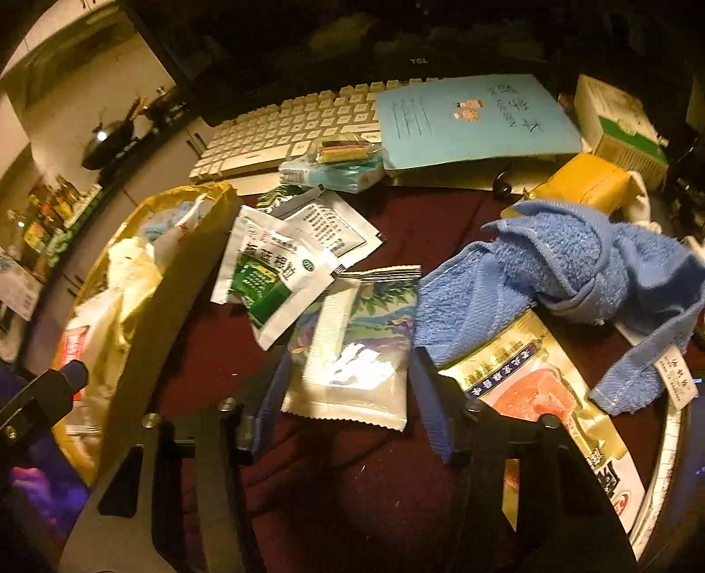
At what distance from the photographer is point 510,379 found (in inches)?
3.91

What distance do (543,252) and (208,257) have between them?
224mm

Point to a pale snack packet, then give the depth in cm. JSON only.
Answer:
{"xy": [353, 353], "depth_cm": 11.7}

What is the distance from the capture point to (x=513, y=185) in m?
0.16

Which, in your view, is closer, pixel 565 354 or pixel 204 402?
pixel 565 354

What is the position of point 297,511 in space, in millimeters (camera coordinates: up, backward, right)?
(-101, -90, -23)

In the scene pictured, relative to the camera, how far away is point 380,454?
0.328ft

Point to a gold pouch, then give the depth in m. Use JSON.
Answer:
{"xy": [547, 397], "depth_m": 0.089}

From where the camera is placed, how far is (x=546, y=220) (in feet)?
0.30

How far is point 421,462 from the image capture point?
0.308 ft

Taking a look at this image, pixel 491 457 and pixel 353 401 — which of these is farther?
pixel 353 401

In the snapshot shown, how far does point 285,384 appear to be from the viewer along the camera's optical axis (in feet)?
0.33

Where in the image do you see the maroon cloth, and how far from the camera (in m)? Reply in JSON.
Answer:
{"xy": [353, 485], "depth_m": 0.094}

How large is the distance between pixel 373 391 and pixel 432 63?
12.06 inches

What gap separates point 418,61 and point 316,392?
0.32 meters

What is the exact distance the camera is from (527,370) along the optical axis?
9.8 centimetres

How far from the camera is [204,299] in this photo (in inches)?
7.40

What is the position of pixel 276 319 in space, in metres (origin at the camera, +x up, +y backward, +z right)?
(-0.017, -0.142, -0.039)

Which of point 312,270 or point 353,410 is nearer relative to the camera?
point 353,410

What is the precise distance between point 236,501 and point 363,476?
72 millimetres
